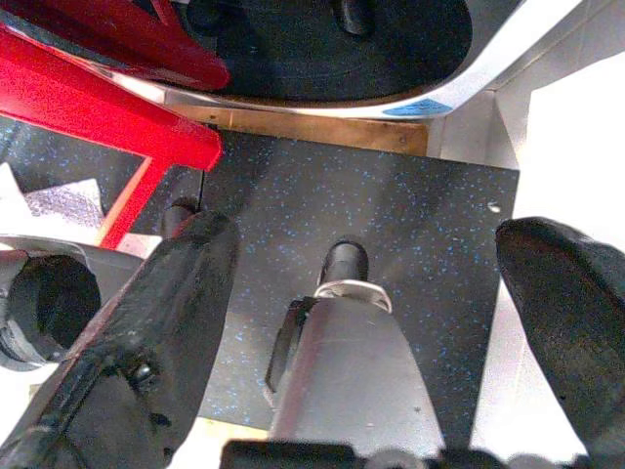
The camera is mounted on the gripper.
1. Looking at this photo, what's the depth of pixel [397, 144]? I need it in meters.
0.659
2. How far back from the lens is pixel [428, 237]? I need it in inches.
23.5
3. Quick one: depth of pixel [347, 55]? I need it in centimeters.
52.9
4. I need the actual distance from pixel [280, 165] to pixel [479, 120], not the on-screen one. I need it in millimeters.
402
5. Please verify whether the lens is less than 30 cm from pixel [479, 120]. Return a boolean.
False
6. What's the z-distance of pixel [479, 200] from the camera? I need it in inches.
23.1
